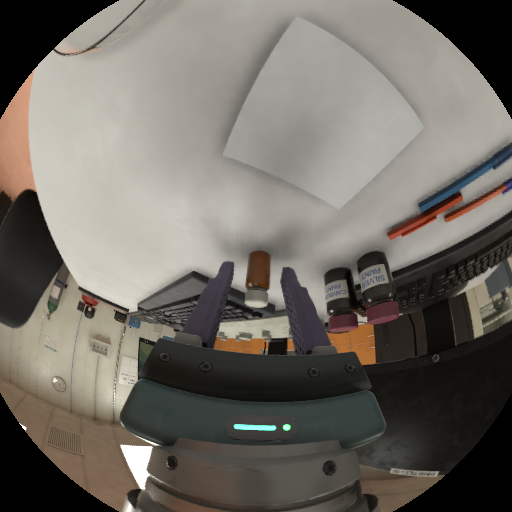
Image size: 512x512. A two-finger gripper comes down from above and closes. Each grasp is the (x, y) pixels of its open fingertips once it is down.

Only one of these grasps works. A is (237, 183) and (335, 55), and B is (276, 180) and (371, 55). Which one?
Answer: B

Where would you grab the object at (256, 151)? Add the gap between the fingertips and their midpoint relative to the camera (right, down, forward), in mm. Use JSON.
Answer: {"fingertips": [[271, 178], [386, 71]], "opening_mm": 90, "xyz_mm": [33, -63, 61]}

